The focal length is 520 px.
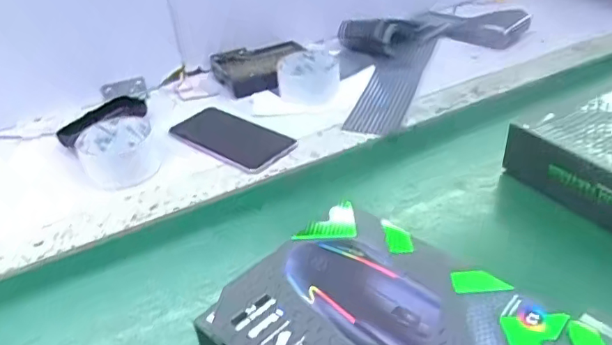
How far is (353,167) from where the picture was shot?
553mm

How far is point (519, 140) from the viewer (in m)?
0.480

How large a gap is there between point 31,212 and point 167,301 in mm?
202

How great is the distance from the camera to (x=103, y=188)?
1.763 feet

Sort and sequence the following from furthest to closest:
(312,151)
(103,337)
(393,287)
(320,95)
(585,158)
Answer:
(320,95) > (312,151) > (585,158) > (103,337) > (393,287)

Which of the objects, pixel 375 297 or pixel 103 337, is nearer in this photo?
pixel 375 297

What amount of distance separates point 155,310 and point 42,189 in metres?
0.226

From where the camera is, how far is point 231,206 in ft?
1.645

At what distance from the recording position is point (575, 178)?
1.486 ft

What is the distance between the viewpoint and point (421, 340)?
1.033 ft

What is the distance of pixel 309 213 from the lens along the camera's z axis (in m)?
0.520

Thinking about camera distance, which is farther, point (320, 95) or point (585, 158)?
point (320, 95)

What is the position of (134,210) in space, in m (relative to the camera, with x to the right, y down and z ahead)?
(-0.171, 0.038, 0.514)

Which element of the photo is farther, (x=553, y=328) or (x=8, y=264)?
(x=8, y=264)

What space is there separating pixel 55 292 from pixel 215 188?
0.175m

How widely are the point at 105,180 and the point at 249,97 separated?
22.5 centimetres

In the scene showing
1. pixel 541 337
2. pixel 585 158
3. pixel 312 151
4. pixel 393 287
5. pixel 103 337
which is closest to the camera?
pixel 541 337

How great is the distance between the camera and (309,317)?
0.327 m

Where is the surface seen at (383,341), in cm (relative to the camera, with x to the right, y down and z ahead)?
(4.7, 10.3, 31.5)

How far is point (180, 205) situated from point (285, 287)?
0.218 meters

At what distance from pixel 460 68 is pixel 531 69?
13.3 centimetres

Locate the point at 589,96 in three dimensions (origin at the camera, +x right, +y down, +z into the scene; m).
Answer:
(0.408, -0.110, 0.743)

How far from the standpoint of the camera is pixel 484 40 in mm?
834
